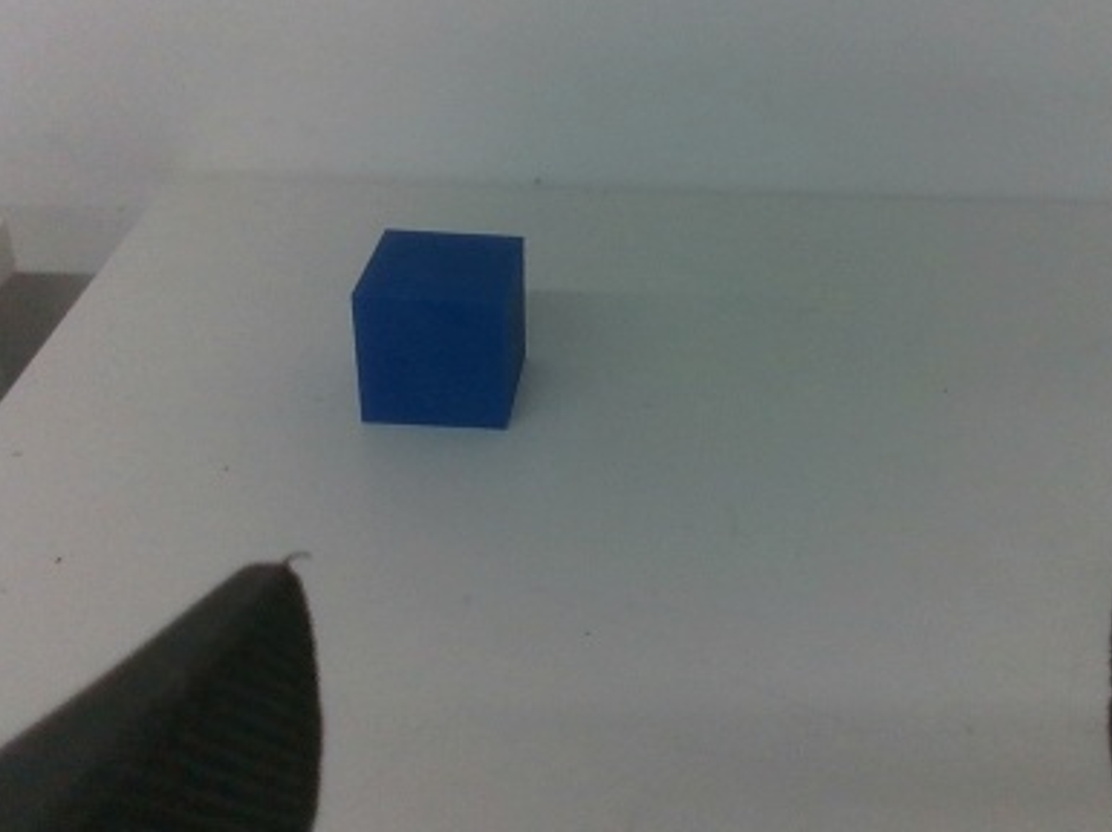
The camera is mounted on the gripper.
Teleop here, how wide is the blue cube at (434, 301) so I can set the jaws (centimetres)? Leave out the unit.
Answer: 5.6
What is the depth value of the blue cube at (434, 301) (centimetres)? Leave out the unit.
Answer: 43.0
